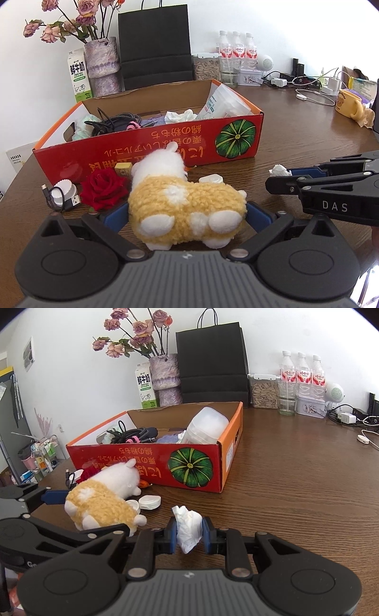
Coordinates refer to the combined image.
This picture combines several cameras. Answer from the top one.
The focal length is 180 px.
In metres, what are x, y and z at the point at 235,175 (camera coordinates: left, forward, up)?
(-0.063, 0.229, -0.022)

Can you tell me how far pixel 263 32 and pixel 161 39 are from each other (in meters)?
0.49

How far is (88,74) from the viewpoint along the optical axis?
1.816 ft

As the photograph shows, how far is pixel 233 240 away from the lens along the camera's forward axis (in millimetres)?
153

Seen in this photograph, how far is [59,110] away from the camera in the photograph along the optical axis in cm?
68.1

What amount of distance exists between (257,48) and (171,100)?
578 millimetres

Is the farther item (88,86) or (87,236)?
(88,86)

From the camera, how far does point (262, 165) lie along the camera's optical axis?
0.24 m

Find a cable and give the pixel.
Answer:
(56, 199)

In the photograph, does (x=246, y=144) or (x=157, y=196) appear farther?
(x=246, y=144)

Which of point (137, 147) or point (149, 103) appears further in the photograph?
point (149, 103)

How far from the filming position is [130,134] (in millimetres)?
195

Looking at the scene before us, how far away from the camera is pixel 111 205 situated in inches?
7.13

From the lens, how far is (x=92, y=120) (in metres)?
0.28

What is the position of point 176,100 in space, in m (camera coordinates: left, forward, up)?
(0.028, 0.409, 0.139)

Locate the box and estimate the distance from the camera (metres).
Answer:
[151,147], 0.211 metres

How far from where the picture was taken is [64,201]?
0.602ft

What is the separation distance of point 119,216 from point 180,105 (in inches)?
13.77

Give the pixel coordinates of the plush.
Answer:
[185, 204]

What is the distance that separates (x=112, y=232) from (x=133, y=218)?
5.1 cm
